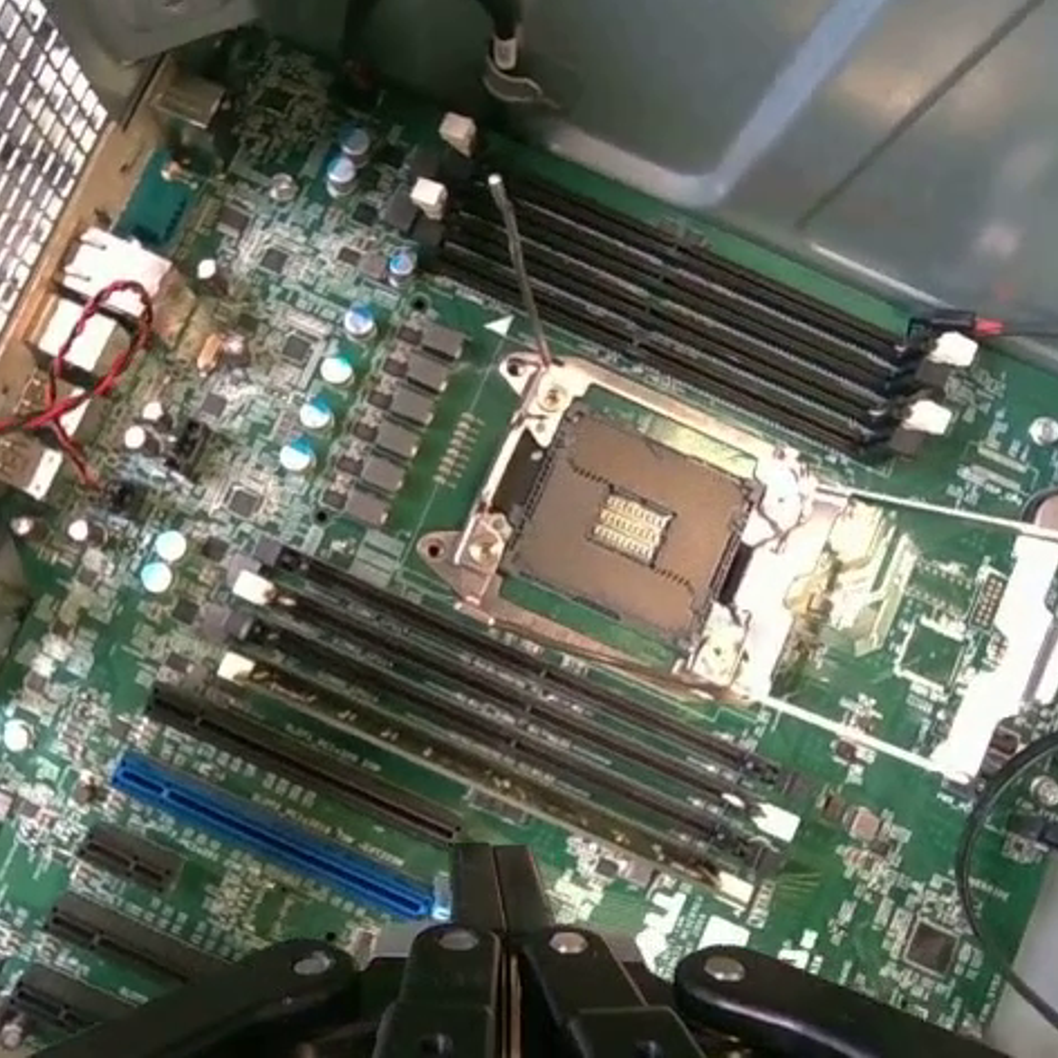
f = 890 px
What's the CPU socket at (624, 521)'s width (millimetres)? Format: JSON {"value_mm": 66}
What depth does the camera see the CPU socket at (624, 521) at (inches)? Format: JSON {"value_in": 9.7}
